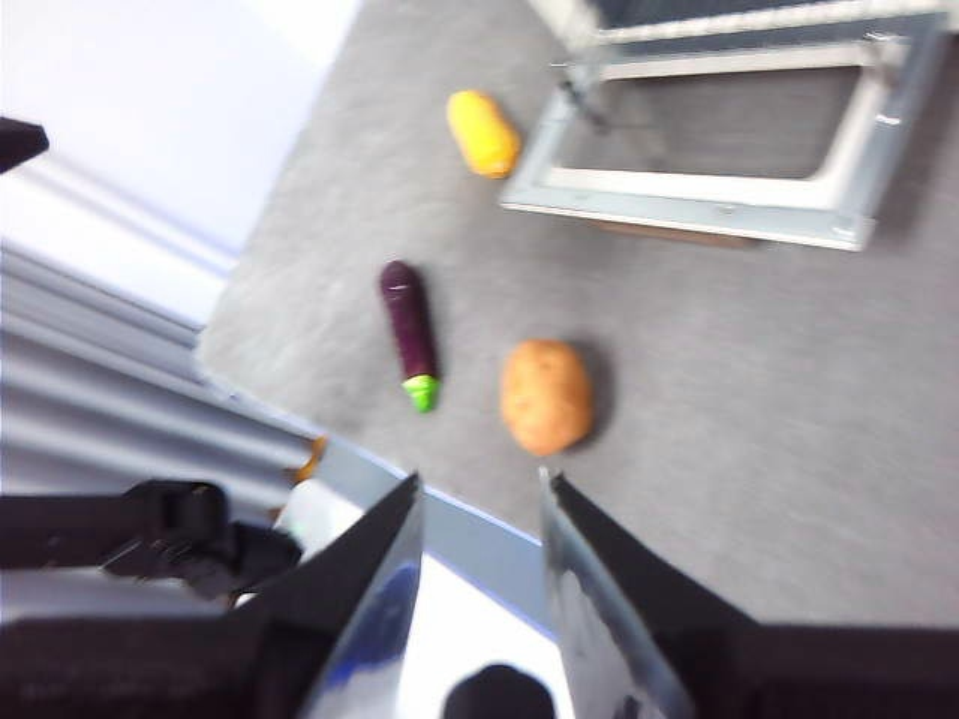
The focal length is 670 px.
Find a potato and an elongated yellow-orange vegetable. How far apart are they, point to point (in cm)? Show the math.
Potato: pixel (544, 393), depth ≈ 47.4 cm
Elongated yellow-orange vegetable: pixel (487, 141), depth ≈ 65.1 cm
Gap across the image ≈ 23.7 cm
Depth gap = 65.1 - 47.4 = 17.7 cm
Total distance = √(gap across the image² + depth gap²) = √(23.7² + 17.7²) = 29.6 cm
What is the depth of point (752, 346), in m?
0.450
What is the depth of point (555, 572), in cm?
11.6
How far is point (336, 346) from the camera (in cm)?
74.1
